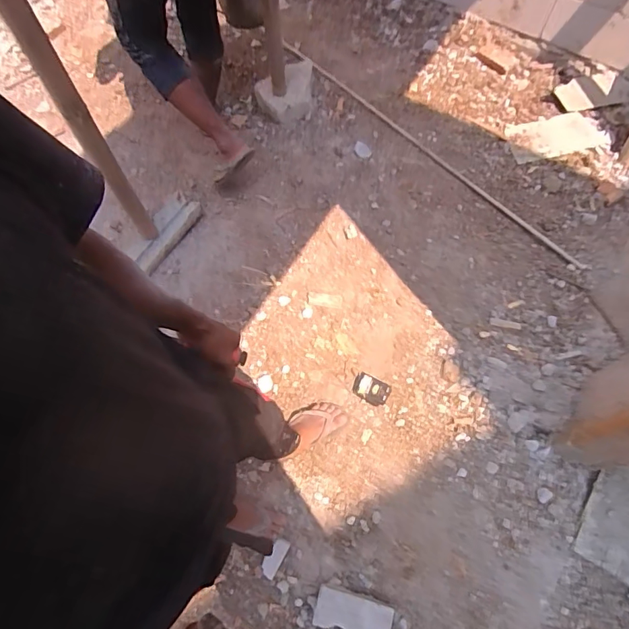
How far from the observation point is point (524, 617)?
119.8 centimetres

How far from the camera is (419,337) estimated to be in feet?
4.942

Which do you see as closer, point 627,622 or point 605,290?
point 627,622

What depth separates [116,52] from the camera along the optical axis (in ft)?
6.634

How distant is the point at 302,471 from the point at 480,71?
1685 millimetres

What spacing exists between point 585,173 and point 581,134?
174 mm

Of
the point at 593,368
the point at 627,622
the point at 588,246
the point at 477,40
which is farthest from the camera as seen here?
the point at 477,40

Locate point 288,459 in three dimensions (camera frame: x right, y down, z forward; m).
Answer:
(-0.074, 0.415, 1.347)

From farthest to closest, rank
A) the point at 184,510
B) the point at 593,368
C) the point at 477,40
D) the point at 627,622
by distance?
the point at 477,40
the point at 593,368
the point at 627,622
the point at 184,510

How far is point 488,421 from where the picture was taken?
1393 millimetres

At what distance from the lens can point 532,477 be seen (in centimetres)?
132.7

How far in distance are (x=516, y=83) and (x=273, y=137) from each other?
99.0 cm

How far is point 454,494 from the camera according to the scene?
4.325 feet

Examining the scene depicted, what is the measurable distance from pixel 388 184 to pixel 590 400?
96.8 centimetres

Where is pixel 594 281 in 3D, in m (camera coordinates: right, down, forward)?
(0.926, -0.108, 1.558)

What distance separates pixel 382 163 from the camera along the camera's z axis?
5.824ft

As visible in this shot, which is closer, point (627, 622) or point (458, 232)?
point (627, 622)

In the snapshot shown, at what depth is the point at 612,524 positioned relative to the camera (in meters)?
1.255

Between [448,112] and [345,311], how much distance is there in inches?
37.66

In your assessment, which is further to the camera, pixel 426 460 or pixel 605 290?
pixel 605 290

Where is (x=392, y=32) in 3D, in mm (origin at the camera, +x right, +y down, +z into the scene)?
(336, -1207, 2016)

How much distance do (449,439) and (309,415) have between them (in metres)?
0.418

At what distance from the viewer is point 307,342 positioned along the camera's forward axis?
1511 mm
